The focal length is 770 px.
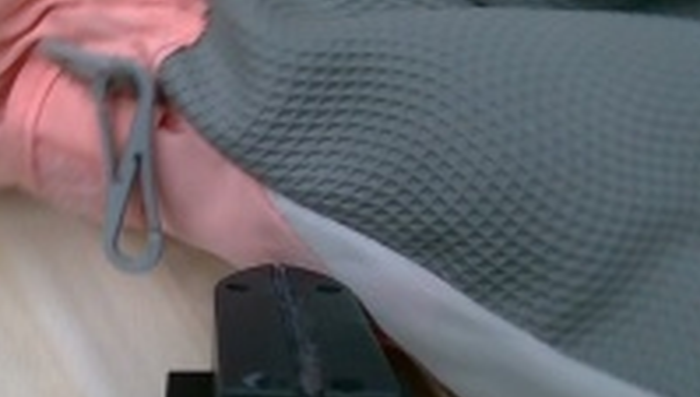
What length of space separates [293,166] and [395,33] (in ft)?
0.06

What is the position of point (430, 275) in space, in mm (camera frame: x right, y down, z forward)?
(9, 9, 91)

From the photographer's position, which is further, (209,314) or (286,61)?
(209,314)

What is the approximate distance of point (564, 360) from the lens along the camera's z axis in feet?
0.29

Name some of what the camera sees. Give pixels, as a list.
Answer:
- grey-palmed glove (596, 96)

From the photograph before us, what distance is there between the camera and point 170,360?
0.11 meters

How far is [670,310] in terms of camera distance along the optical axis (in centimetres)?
9.3

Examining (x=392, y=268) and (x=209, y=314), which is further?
(x=209, y=314)

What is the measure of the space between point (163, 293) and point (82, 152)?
0.03 metres

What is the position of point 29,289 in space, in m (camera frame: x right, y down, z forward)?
(-0.053, 0.015, 0.119)

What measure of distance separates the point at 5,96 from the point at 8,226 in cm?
2.4

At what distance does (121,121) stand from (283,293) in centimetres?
4.4

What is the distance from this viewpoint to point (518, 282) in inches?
3.55

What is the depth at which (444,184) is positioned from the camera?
90 millimetres

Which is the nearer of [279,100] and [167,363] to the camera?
[279,100]

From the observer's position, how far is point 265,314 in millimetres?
82

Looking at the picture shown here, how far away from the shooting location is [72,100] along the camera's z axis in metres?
0.11

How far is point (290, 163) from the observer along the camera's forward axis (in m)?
0.09
